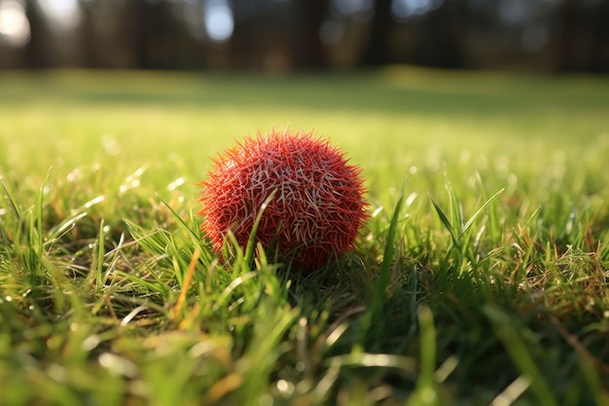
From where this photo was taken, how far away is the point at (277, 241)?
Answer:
It's roughly 344 mm from the lens.
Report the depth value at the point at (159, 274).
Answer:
Depth: 357 mm.
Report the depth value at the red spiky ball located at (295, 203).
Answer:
336 mm, roughly.
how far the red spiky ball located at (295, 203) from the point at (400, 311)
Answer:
Around 60 mm.
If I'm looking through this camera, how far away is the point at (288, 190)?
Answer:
336 mm.
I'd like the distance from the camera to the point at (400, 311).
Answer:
Depth: 329 mm.
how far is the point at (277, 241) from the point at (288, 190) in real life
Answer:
About 23 mm, straight-line.
